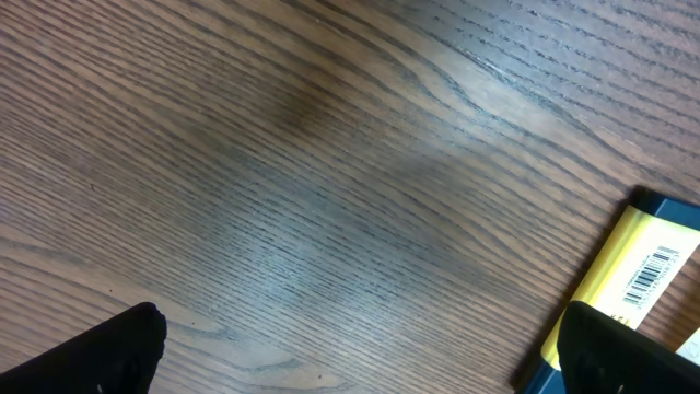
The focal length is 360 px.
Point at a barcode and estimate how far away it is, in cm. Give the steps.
Pixel: (652, 271)
Opposite edges: (629, 303), (668, 249)
Size in the image = sqrt((668 - 629)^2 + (303 - 249)^2) = 67 px
True size: about 2.5 cm
Distance from the camera = focal length * true size / size in the image = 360 * 2.5 / 67 = 13.4 cm
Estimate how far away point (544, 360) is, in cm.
15.9
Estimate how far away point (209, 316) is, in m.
0.180
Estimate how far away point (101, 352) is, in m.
0.070
